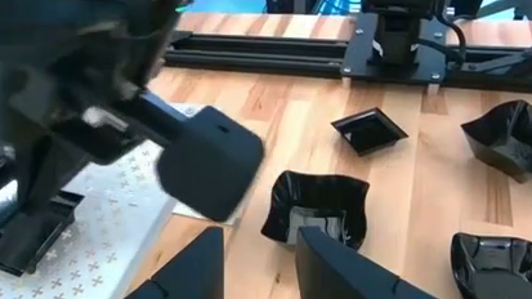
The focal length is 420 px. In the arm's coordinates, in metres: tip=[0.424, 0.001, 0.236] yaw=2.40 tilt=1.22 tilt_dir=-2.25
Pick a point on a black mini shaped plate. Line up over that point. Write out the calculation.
Black mini shaped plate: at (518, 282)
Going straight down, the gripper lands: below the picture
Gap right in the picture ≈ 0.178 m
Gap up in the picture ≈ 0.116 m
Picture right, in the arm's axes = (cos(yaw), sin(yaw)) = (cos(2.40), sin(2.40)) = (-0.737, 0.675)
Picture up, in the arm's axes = (-sin(yaw), cos(yaw)) = (-0.675, -0.737)
Move = gap right × picture right + gap up × picture up = 0.178 × (-0.737, 0.675) + 0.116 × (-0.675, -0.737) = (-0.209, 0.035) m
Goal = tip + move = (0.424, 0.001) + (-0.209, 0.035) = (0.215, 0.036) m
Length of the move = √((-0.209)² + 0.035²) = 0.212 m
Lined up to begin with (within 0.02 m)? 0.212 ≥ 0.02, so no
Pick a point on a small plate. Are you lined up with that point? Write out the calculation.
Small plate: at (369, 130)
Going straight down, the gripper lands: below the picture
Gap right in the picture ≈ 0.120 m
Gap up in the picture ≈ 0.326 m
Picture right, in the arm's axes = (cos(yaw), sin(yaw)) = (cos(2.40), sin(2.40)) = (-0.737, 0.675)
Picture up, in the arm's axes = (-sin(yaw), cos(yaw)) = (-0.675, -0.737)
Move = gap right × picture right + gap up × picture up = 0.120 × (-0.737, 0.675) + 0.326 × (-0.675, -0.737) = (-0.308, -0.159) m
Goal = tip + move = (0.424, 0.001) + (-0.308, -0.159) = (0.116, -0.158) m
Length of the move = √((-0.308)² + (-0.159)²) = 0.347 m
Lined up (within 0.02 m)? 0.347 ≥ 0.02, so no
